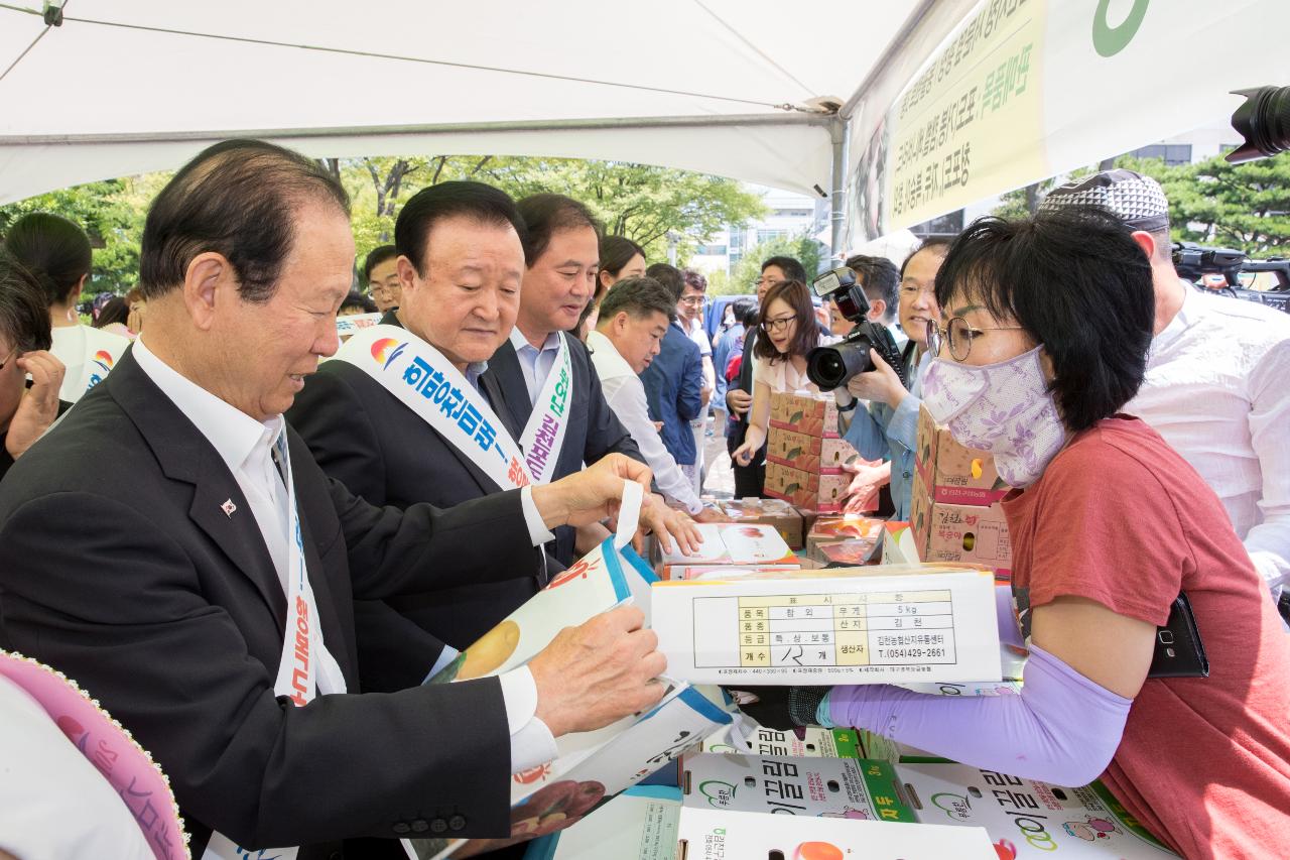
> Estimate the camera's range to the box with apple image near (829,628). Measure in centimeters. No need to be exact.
The box with apple image near (829,628) sits about 104 centimeters away.
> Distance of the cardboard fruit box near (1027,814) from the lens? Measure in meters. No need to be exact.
About 1.15 meters from the camera.
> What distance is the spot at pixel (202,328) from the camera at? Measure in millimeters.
Estimated at 1101 millimeters.
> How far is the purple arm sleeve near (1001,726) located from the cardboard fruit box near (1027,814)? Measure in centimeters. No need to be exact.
I get 15 centimeters.
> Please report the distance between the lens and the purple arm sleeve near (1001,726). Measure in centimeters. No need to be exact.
Its depth is about 108 centimeters.
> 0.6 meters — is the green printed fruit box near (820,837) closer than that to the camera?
No.
